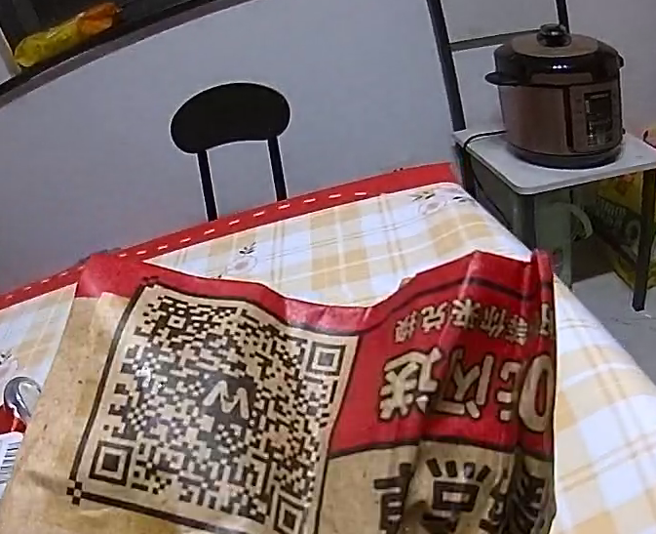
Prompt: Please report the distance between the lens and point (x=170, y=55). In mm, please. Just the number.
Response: 1279

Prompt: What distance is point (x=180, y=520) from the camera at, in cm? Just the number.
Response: 7.3

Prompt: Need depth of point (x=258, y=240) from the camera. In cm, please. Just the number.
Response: 58.7

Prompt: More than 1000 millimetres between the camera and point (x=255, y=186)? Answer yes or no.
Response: yes

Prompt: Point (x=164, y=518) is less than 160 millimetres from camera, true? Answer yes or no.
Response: yes

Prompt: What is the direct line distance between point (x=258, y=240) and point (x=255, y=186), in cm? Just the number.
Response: 91.3

